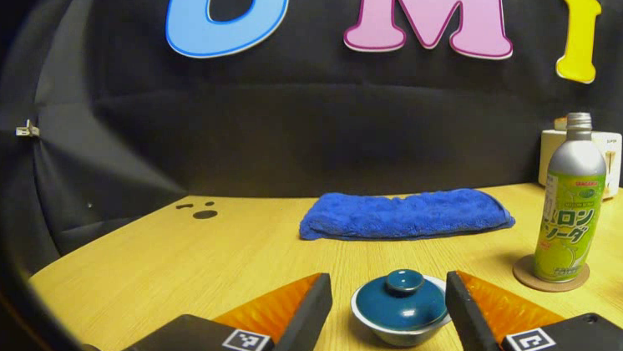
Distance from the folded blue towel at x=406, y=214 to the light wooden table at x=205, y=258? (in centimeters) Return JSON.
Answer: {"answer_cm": 29.0}
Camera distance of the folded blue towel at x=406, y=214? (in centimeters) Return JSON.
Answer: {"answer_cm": 36.6}
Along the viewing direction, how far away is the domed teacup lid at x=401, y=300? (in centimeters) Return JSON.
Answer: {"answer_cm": 14.3}
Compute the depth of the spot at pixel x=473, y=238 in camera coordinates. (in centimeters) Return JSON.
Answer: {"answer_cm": 29.9}
